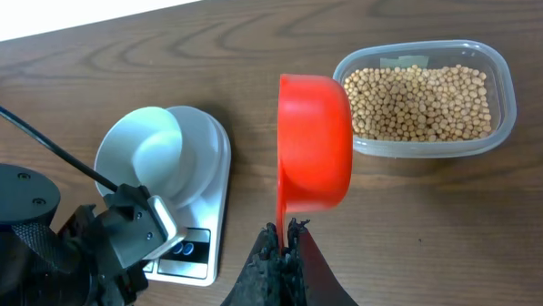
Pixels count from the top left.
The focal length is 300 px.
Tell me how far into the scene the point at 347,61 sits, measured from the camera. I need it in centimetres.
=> 30.9 centimetres
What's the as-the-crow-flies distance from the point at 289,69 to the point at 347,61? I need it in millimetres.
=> 124 millimetres
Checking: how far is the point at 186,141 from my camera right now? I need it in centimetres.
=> 34.0 centimetres
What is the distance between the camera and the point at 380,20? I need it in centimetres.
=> 40.3 centimetres
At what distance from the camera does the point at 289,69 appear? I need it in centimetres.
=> 41.8 centimetres
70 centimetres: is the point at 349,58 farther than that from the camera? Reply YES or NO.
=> NO
